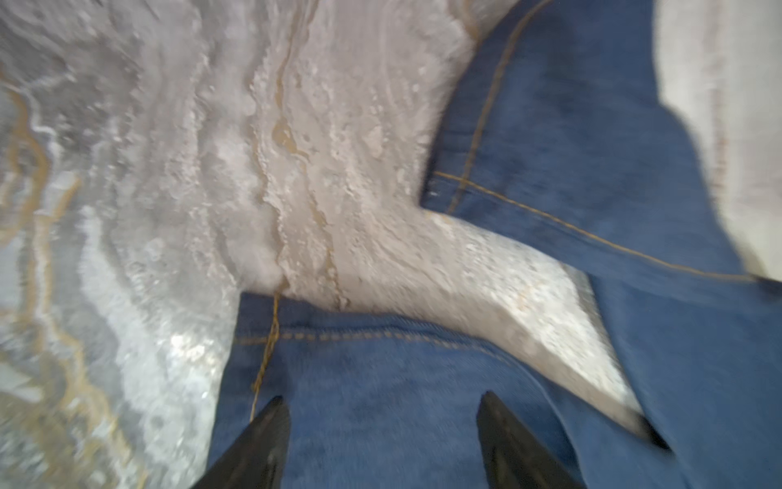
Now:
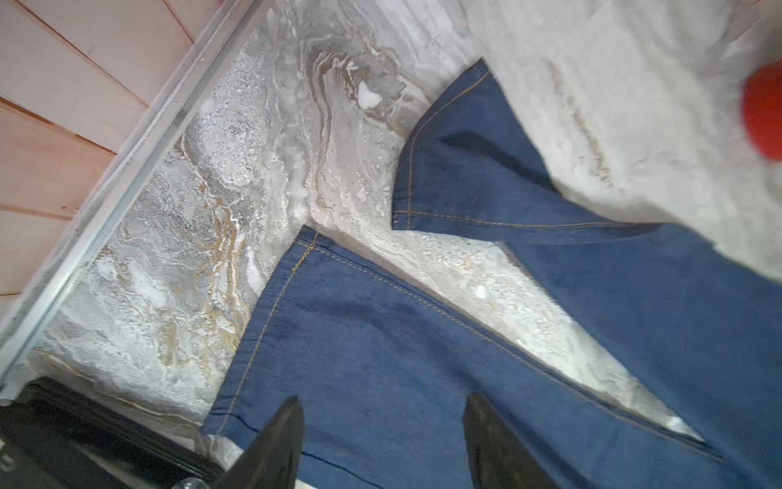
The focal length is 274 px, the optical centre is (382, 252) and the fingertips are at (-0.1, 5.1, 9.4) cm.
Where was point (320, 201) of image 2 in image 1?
[283, 135]
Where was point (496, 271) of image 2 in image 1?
[558, 315]
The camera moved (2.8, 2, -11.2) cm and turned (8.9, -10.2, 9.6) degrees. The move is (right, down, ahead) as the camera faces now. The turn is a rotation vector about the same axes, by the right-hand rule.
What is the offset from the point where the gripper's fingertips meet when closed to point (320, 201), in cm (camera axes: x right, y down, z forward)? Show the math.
In image 1: (283, 135)
Lens distortion: small
Without the rotation = (283, 135) rotated by (-8.9, 10.2, -9.6) degrees = (326, 199)
Disparity in x = 326 − 320 = 6 px, too small to triangulate
Depth ≈ 22.1 cm
Right of the camera ≈ -5.0 cm
Down from the camera ≈ -3.8 cm
Offset = (right, down, depth) − fingertips = (-5.0, -3.8, 22.1) − (-0.1, 5.1, 9.4) = (-4.9, -8.9, 12.7) cm
Between the fingers? no
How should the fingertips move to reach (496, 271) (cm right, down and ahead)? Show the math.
In image 1: (558, 315)
Lens distortion: small
Without the rotation = (558, 315) rotated by (-8.9, 10.2, -9.6) degrees = (662, 334)
Disparity in x = 662 − 496 = 166 px
Pixels from centre = 662 − 382 = 280 px
Depth = (focal length × move right − pixels from centre × move ahead) ÷ disparity = (274 × 2.8 − 280 × (-11.2)) ÷ 166 = (767.2 − (-3136)) ÷ 166 = 3903.2 ÷ 166 = 23.5 cm
Right of the camera = (x − centre x) × depth ÷ focal length = (496 − 382) × 23.5 ÷ 274 = 9.8 cm
Down from the camera = (y − centre y) × depth ÷ focal length = (271 − 252) × 23.5 ÷ 274 = 1.6 cm
Offset = (right, down, depth) − fingertips = (9.8, 1.6, 23.5) − (-0.1, 5.1, 9.4) = (9.9, -3.5, 14.1) cm
Between the fingers? no
